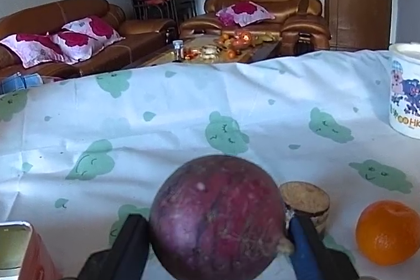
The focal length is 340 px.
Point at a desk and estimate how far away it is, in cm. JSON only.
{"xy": [117, 156], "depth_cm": 33.2}
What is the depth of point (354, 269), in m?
0.084
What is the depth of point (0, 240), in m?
0.181
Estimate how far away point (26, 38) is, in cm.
209.9
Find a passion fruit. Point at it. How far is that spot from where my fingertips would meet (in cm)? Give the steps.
Where the fingertips would meet: at (217, 223), depth ~ 13.1 cm
Passion fruit: at (218, 222), depth ~ 10.2 cm
Forward = object depth - fingertip depth = 10.2 - 13.1 = -2.9 cm
Right of the fingertips ~ 0.0 cm
Down from the fingertips ~ -0.8 cm
Distance = sqrt(forward**2 + right**2 + down**2) = sqrt((-2.9)**2 + 0.0**2 + (-0.8)**2) = 3.0 cm
